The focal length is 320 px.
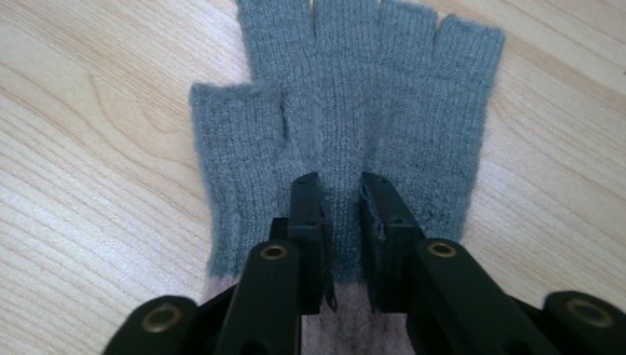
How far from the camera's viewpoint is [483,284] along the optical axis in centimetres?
5.7

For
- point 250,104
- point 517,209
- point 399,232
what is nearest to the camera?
point 399,232

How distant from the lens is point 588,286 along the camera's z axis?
0.114m

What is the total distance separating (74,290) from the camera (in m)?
0.113

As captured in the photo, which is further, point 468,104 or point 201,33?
point 201,33

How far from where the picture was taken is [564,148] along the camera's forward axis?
0.121 m

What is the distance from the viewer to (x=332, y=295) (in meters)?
0.091

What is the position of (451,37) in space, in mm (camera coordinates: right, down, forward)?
(46, -46, 106)

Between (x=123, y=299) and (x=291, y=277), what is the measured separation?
0.282 ft

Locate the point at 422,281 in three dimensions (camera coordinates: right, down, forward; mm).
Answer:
(22, 21, 63)

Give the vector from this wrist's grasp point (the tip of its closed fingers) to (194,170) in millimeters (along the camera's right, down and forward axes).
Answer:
(-53, -9, 7)

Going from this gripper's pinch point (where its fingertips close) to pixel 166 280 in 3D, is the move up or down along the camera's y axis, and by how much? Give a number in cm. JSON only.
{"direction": "down", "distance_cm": 3.0}

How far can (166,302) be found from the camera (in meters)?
0.059

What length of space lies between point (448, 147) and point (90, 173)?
0.126 metres

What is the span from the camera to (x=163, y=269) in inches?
4.49

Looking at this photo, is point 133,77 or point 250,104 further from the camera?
point 133,77

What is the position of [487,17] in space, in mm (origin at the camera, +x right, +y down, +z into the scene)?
(71, -65, 129)

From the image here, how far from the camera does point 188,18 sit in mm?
127

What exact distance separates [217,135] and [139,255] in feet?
0.182

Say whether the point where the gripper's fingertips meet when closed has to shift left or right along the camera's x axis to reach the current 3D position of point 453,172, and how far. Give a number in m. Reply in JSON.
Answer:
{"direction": "right", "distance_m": 0.034}

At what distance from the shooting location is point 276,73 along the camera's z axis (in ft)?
0.331

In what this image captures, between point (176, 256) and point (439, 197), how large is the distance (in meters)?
0.092

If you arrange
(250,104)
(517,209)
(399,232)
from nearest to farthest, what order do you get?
1. (399,232)
2. (250,104)
3. (517,209)

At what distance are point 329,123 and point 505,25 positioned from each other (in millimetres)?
91

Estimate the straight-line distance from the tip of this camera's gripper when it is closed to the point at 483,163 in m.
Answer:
0.056

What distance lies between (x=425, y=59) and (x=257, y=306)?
0.092 m

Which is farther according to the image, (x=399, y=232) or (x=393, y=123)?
(x=393, y=123)
